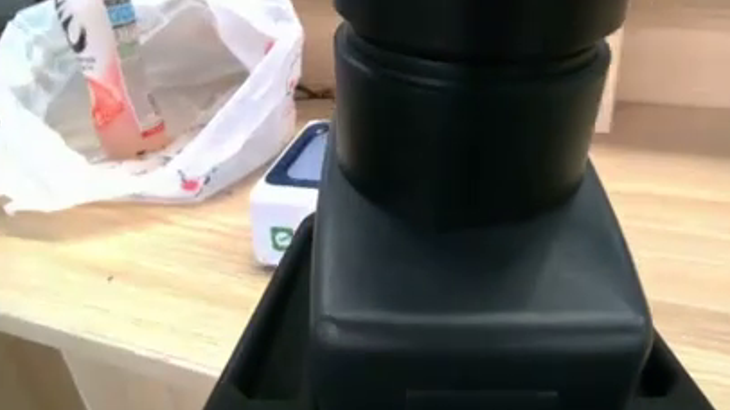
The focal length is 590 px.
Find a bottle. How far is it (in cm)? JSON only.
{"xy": [92, 0], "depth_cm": 53.0}
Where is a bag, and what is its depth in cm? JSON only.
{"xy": [220, 27], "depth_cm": 60.9}
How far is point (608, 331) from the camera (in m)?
0.063
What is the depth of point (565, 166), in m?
0.073
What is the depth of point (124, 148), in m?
0.599
